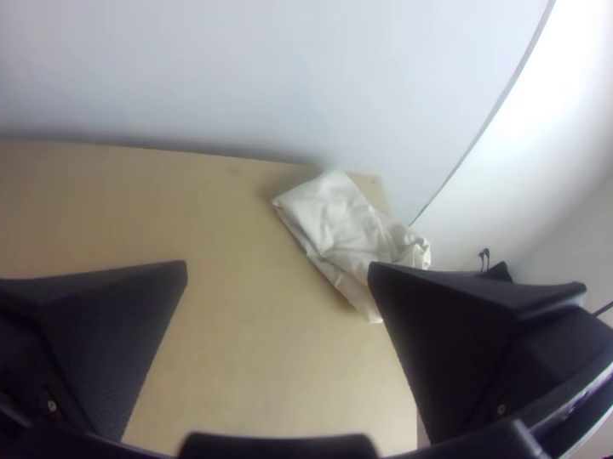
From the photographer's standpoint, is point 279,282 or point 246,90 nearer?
point 279,282

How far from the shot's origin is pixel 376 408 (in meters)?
0.369

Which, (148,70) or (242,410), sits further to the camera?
(148,70)

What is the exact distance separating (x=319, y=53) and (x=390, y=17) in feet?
0.525

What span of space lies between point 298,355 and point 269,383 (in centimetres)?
5.9

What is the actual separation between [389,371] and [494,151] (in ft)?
2.248

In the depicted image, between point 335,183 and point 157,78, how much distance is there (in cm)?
43.7

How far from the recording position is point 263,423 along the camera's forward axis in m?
0.329

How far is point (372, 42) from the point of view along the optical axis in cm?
46.8

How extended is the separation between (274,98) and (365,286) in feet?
1.389

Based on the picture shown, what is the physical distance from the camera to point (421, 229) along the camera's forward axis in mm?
1058

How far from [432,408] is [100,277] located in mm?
98

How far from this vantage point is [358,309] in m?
0.431

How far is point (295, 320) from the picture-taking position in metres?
0.421

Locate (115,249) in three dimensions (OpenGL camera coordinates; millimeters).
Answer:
(-308, -41, -403)

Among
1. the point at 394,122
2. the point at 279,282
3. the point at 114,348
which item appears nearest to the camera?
the point at 114,348

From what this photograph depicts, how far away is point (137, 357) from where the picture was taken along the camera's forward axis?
0.069 meters

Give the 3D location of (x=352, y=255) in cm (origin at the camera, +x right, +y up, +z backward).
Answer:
(7.1, -4.1, -45.3)

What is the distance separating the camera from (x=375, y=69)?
0.521 m

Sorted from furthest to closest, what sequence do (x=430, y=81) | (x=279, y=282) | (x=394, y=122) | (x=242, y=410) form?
1. (x=394, y=122)
2. (x=430, y=81)
3. (x=279, y=282)
4. (x=242, y=410)

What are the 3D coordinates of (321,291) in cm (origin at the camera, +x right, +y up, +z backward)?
(2.4, -9.9, -45.5)

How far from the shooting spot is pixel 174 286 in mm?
95

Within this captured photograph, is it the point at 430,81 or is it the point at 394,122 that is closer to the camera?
the point at 430,81
